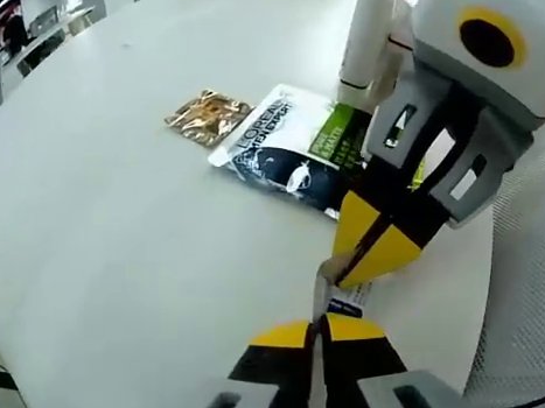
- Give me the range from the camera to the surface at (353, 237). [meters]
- 0.116 meters.
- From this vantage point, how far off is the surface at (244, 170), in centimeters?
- 17.6 centimeters.
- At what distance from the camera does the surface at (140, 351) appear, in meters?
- 0.114 meters.
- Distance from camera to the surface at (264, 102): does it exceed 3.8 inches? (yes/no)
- Yes.
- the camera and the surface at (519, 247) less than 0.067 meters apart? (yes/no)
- No.
